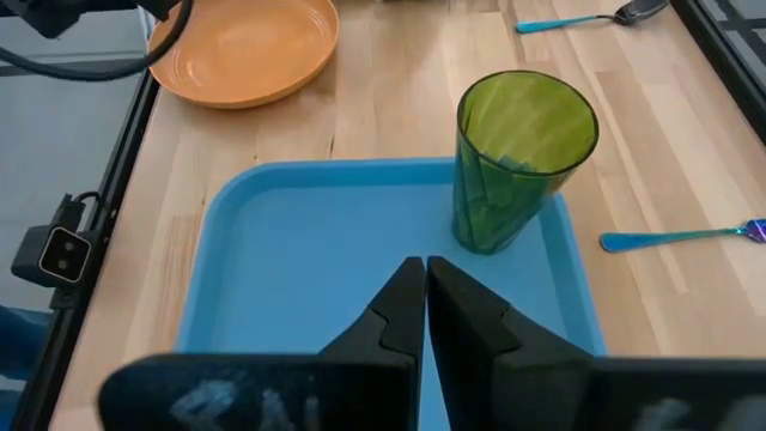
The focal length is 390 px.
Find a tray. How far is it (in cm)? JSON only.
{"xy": [315, 228], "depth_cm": 39.8}
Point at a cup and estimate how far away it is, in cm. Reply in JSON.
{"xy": [528, 123], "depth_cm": 29.7}
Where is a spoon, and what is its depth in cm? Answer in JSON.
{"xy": [618, 243], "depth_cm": 37.6}
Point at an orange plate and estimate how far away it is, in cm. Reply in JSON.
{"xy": [254, 48], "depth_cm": 53.3}
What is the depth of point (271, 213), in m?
0.407
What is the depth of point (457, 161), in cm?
29.0
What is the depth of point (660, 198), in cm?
40.1
